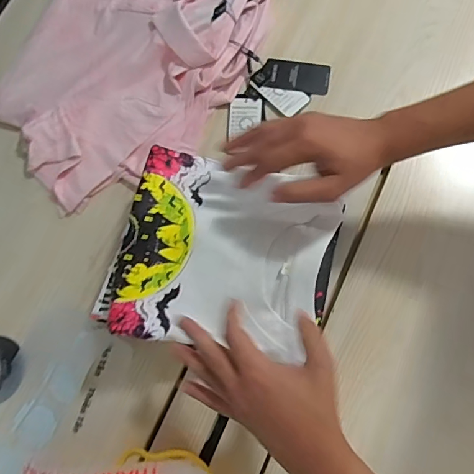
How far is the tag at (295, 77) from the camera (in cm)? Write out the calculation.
Endpoints: (254, 72), (329, 83)
Real size: about 11.6 cm
Size in pixels = sqrt((329 - 254)^2 + (83 - 72)^2) = 76 px
Focal length: about 430 px
Depth = focal length * real size / size in pixels = 430 * 11.6 / 76 = 65.6 cm
